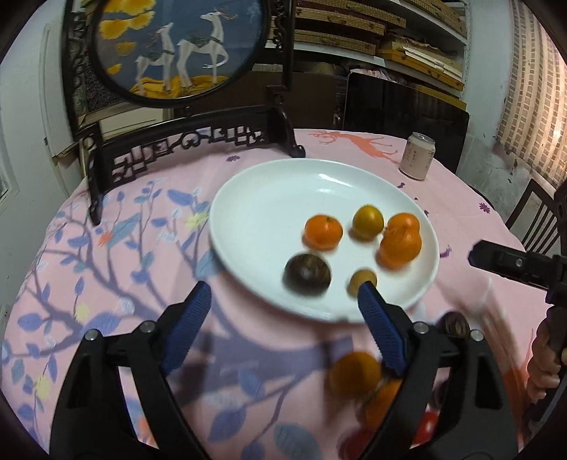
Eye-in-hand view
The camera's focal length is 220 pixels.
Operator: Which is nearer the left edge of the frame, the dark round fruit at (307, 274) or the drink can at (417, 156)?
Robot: the dark round fruit
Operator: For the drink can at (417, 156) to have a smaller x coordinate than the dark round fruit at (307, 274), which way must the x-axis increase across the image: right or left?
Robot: left
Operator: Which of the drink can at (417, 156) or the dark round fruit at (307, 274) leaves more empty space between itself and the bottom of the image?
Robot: the drink can
